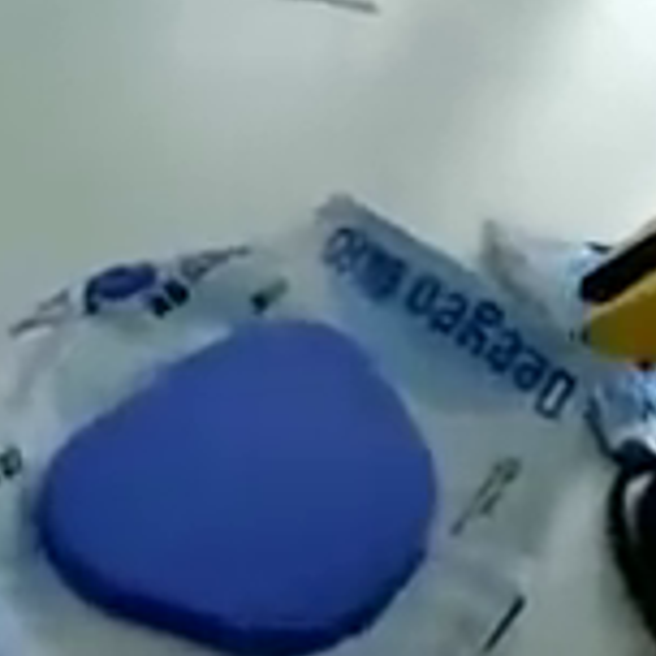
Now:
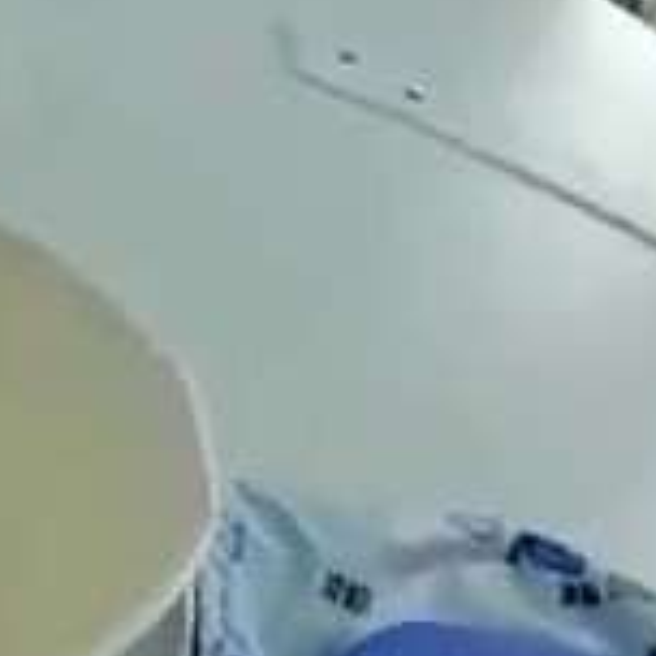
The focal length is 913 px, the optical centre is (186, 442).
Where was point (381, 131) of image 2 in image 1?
out of view
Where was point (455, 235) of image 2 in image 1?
[50, 24]
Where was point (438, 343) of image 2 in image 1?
[39, 111]
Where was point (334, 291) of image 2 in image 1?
out of view
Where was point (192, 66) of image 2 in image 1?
out of view
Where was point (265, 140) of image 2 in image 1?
out of view
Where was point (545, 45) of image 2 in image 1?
out of view
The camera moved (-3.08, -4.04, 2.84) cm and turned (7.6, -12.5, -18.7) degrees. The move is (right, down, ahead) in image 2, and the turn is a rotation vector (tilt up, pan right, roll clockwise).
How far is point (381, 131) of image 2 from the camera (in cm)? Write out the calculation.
In image 1: out of view, so can't triangulate
Depth ≈ 35.1 cm
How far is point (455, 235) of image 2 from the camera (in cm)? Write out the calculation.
In image 1: (50, 24)
Lens distortion: too large to triangulate
Depth ≈ 31.7 cm
